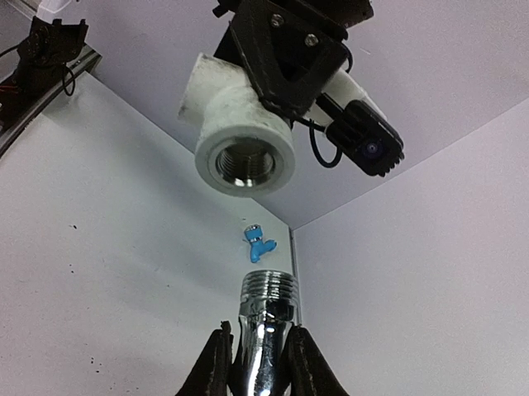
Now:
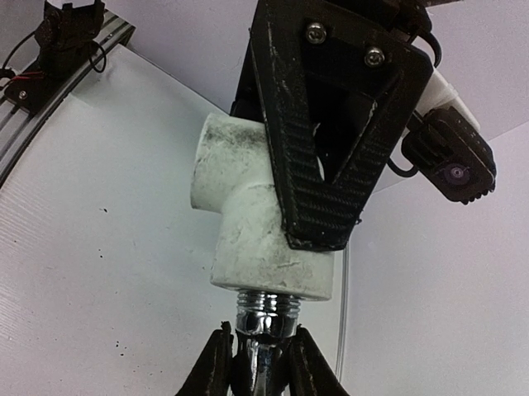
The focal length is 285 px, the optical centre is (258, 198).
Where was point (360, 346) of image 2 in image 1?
hidden
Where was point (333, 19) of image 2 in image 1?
moved
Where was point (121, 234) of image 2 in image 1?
[90, 251]
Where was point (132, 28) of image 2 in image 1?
[98, 57]
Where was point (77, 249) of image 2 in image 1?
[48, 264]
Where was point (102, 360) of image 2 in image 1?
[78, 377]
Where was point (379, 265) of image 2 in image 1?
[329, 281]
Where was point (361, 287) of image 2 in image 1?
[314, 304]
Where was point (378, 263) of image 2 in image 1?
[328, 280]
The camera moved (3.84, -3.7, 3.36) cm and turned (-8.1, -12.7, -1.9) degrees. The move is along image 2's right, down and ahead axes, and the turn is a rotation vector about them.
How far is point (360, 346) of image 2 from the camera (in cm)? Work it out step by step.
Match in image 1: hidden, so can't triangulate
Depth by eye ≈ 58.0 cm
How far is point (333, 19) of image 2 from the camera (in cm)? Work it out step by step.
Match in image 1: it moved, so can't triangulate
Depth by eye ≈ 7.8 cm
